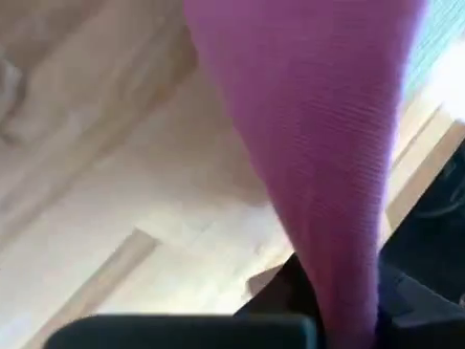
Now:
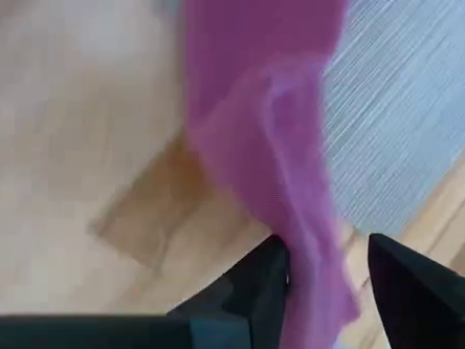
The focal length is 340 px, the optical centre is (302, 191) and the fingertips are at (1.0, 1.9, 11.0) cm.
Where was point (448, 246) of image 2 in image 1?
[413, 160]
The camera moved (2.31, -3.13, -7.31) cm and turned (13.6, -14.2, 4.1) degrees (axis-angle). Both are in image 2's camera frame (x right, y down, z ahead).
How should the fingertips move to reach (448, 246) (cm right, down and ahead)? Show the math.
In image 1: (413, 160)
Lens distortion: small
Corrected for the turn = (413, 160) rotated by (-13.6, 14.2, -4.1) degrees = (518, 230)
Parallax in x = 518 - 448 = 70 px
Pixels from centre = 518 - 302 = 216 px
Depth = (focal length * move right - pixels from centre * move ahead) / parallax = (340 * 2.31 - 216 * (-7.31)) / 70 = (785.4 - (-1578.96)) / 70 = 2364.36 / 70 = 33.8 cm
Right of the camera = (x - centre x) * depth / focal length = (448 - 302) * 33.8 / 340 = 14.5 cm
Down from the camera = (y - centre y) * depth / focal length = (246 - 191) * 33.8 / 340 = 5.5 cm
Offset = (right, down, depth) - fingertips = (14.5, 5.5, 33.8) - (1.0, 1.9, 11.0) = (13.5, 3.6, 22.8) cm
Between the fingers? no
